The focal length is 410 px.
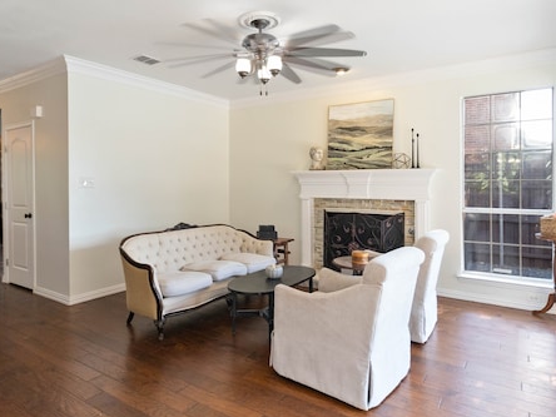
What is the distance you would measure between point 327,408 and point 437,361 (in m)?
1.14

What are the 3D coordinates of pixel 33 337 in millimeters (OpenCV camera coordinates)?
(-2189, 1152, 3565)

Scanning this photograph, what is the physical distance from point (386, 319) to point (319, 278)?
79 cm

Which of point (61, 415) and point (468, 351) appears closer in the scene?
point (61, 415)

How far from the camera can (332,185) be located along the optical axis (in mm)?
5576

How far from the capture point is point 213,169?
6.44m

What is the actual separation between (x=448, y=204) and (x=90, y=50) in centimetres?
432

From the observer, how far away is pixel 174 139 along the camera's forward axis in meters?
5.73

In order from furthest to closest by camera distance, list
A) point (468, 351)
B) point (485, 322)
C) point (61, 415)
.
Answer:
point (485, 322) > point (468, 351) > point (61, 415)

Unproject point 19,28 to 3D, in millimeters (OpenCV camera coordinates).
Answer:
(-2279, -1588, 3503)

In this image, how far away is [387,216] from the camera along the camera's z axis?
17.2ft

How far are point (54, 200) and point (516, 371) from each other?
15.8ft

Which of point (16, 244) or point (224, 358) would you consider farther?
point (16, 244)

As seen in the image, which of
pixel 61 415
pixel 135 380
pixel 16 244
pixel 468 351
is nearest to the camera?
pixel 61 415

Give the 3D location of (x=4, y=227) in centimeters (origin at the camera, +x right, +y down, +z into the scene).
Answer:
(-374, 26, 544)

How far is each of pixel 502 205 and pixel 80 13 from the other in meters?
4.65

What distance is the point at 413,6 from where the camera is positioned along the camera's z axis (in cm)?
323

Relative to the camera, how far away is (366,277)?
2411 millimetres

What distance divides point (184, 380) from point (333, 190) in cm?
342

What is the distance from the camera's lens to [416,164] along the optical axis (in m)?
5.05

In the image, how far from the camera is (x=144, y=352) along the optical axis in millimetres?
3276

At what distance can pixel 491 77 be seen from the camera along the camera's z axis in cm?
460

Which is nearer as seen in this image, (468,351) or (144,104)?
(468,351)
